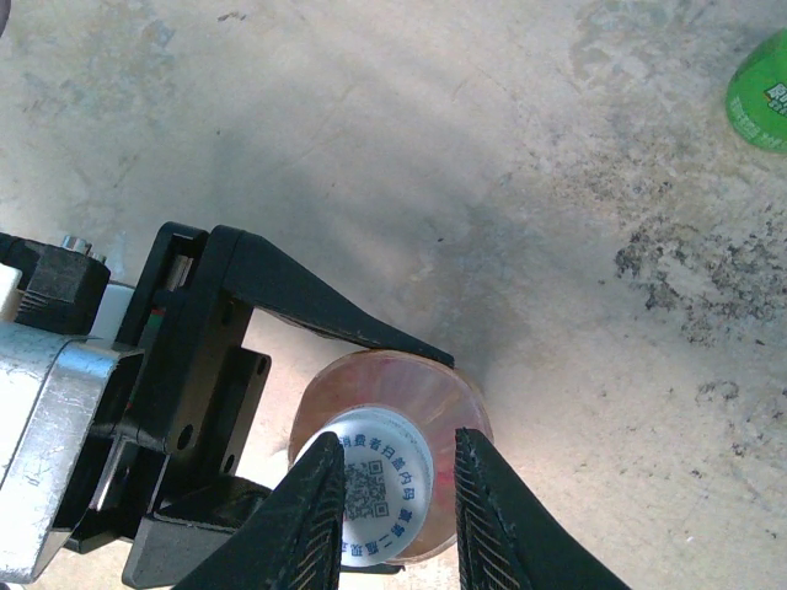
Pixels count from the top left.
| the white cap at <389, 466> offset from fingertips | 0.1 inches to the left, 0.4 inches down and 0.2 inches forward |
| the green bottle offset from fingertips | 7.8 inches to the right, 2.0 inches up and 8.7 inches forward |
